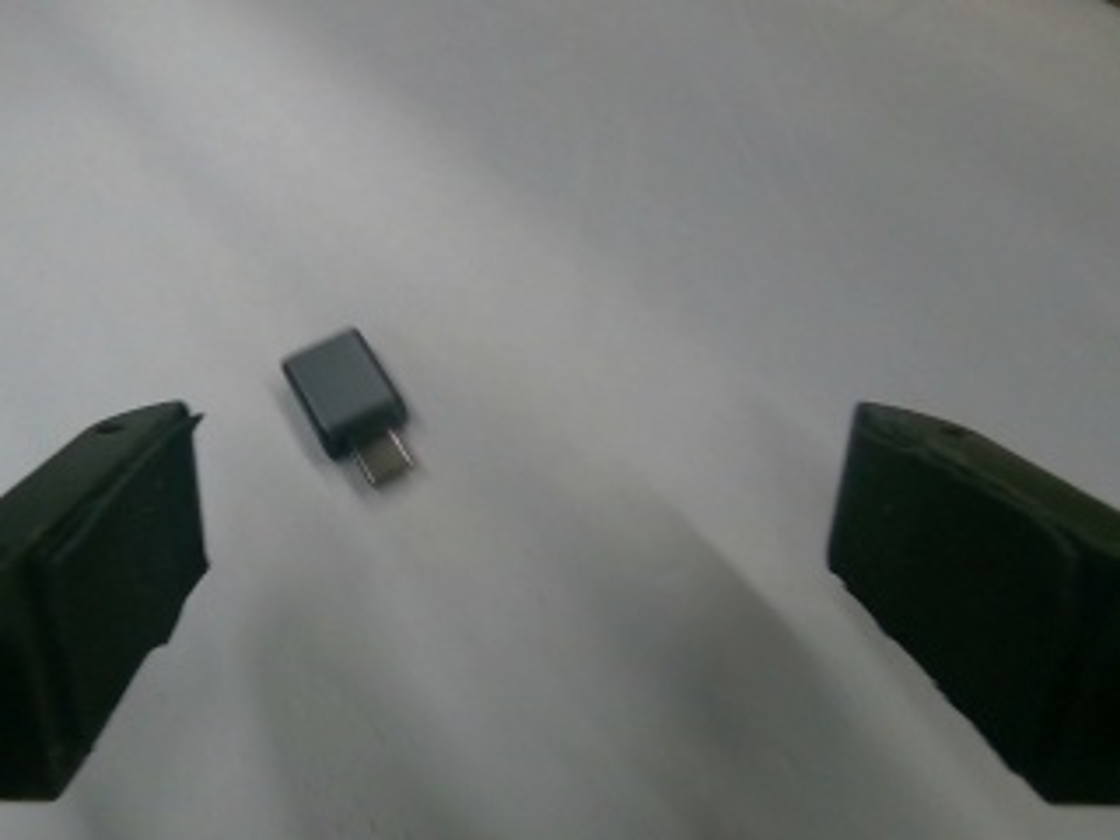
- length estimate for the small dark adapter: 0.026m
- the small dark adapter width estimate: 0.014m
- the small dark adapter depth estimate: 0.123m
